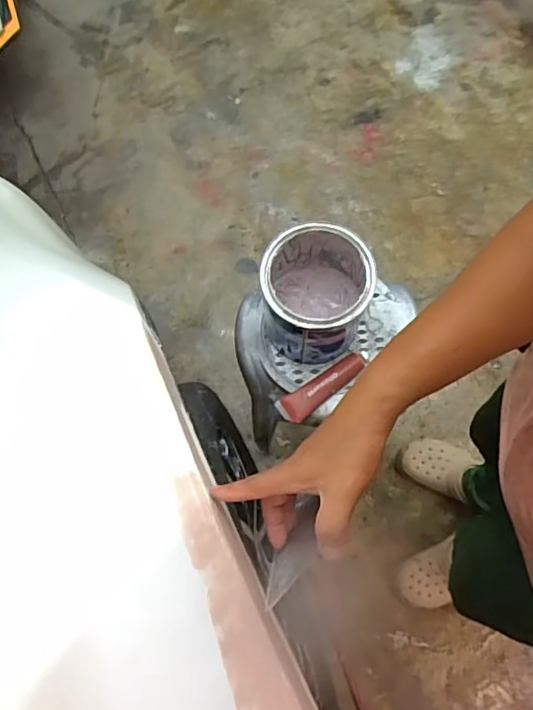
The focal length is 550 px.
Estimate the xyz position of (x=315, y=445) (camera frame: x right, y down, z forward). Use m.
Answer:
(0.039, 0.074, 0.443)

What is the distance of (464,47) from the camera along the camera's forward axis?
1676mm

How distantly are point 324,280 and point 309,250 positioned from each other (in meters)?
0.07

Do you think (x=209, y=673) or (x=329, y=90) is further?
(x=329, y=90)

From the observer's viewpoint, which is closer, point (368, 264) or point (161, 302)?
point (368, 264)

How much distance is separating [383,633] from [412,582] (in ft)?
0.46

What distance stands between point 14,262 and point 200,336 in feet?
2.87

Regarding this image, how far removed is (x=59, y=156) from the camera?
1.66 m

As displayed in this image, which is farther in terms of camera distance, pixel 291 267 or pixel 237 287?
pixel 237 287

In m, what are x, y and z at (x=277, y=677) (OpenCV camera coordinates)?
(0.008, 0.251, 0.427)

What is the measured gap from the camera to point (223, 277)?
151.0 cm

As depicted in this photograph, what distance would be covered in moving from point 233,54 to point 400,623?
1.66 meters

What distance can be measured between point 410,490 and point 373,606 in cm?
27.4

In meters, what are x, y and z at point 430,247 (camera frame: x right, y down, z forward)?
(0.448, -0.295, 1.502)

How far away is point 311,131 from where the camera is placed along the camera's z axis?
63.65 inches

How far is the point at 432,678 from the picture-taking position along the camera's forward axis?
1217 mm

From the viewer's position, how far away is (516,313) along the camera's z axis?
41.1cm

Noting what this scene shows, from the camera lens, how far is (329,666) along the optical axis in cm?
123.1

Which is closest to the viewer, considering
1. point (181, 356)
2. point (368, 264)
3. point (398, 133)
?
point (368, 264)

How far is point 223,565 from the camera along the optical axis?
446mm

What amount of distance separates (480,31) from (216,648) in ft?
6.24

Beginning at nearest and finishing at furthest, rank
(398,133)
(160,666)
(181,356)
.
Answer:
(160,666) → (181,356) → (398,133)

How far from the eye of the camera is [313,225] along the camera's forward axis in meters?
0.80
